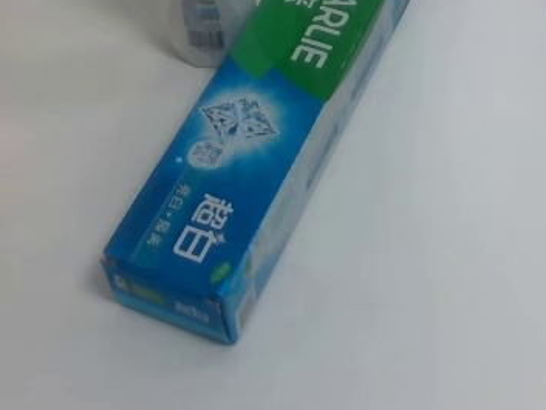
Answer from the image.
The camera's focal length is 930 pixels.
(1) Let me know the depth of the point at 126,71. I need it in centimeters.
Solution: 49 centimeters.
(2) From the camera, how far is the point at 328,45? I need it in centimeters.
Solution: 43 centimeters.
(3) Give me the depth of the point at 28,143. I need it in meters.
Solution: 0.46 meters.
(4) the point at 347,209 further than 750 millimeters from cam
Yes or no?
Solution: No.
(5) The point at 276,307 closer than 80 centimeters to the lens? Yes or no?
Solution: Yes.
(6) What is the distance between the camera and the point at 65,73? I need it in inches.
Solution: 19 inches.
